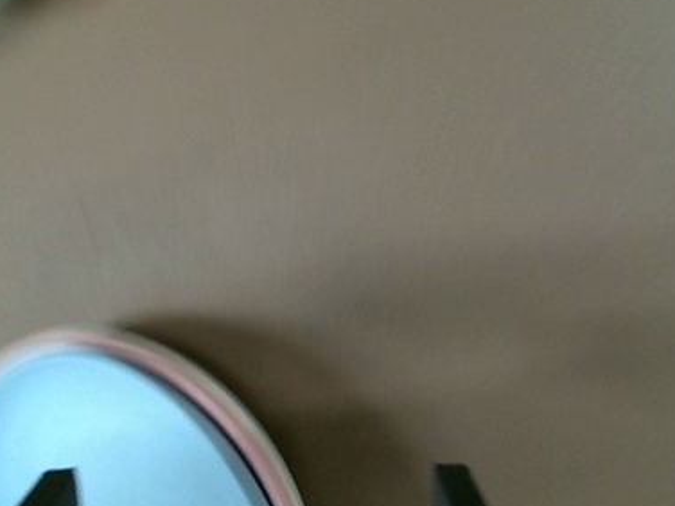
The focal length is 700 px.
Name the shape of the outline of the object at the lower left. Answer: Round, partly cut off
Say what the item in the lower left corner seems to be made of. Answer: It looks like smooth plastic or ceramic, though the blur makes it hard to tell.
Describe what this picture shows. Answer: A blurry close view of a plain brownish surface, with part of a round light blue item with a pinkish rim at the lower left and two dark gripper tips at the bottom edge.
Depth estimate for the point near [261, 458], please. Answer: 0.260 m
